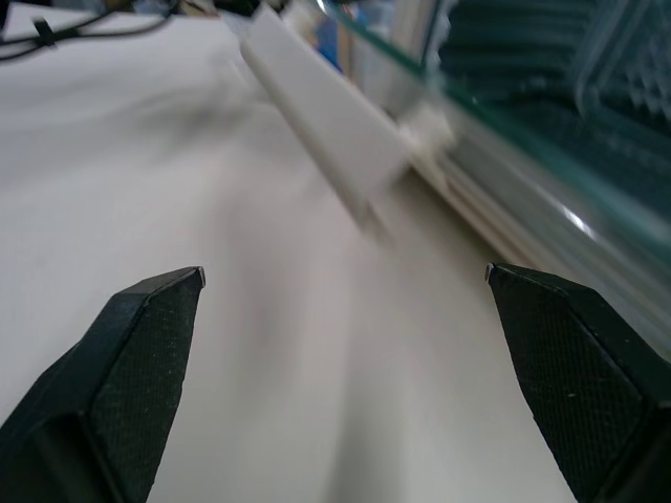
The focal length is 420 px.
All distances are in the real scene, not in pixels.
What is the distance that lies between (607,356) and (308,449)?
128 millimetres

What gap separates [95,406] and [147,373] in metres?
0.014

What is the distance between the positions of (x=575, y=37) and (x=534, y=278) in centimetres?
34.8

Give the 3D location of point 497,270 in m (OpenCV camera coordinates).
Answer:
(0.041, 0.005, 0.101)

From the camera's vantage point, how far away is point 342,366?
19.3 centimetres

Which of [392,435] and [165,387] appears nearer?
[165,387]

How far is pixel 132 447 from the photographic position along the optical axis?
0.211 ft

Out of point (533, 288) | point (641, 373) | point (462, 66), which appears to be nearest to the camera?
point (641, 373)

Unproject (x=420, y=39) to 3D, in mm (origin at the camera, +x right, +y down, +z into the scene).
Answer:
(60, -139, 269)

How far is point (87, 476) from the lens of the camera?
5.8 cm

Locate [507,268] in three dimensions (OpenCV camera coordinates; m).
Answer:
(0.041, 0.004, 0.095)

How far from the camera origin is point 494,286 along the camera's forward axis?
102 millimetres

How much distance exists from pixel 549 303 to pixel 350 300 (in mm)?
153

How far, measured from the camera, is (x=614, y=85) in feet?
1.154

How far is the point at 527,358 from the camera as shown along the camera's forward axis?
0.084 metres

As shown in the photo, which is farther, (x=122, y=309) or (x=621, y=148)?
(x=621, y=148)

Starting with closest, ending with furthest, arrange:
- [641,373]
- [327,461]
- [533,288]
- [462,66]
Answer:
[641,373] → [533,288] → [327,461] → [462,66]

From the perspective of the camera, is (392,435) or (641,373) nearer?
(641,373)

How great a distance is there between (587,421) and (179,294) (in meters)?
0.078

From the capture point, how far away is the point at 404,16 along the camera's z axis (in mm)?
262

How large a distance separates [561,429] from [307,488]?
0.351 feet

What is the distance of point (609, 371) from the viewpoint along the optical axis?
6.1 cm

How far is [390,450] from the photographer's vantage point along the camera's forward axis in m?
0.164
